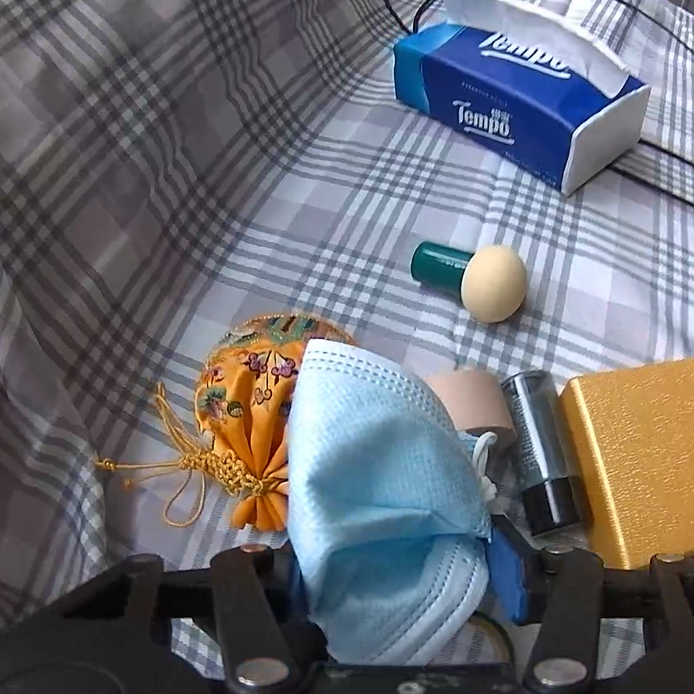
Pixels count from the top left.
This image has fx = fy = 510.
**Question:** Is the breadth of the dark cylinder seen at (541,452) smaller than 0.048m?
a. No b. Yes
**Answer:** b

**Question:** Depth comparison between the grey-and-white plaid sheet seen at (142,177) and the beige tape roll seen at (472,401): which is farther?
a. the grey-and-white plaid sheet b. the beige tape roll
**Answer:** a

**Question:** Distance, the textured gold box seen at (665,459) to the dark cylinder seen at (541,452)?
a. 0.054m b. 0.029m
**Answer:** a

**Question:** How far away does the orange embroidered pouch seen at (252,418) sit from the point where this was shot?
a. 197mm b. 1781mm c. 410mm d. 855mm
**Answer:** a

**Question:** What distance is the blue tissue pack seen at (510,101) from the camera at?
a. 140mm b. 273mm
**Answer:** b

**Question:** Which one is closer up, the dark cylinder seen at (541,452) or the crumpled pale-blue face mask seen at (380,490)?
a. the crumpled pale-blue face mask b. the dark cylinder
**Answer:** a

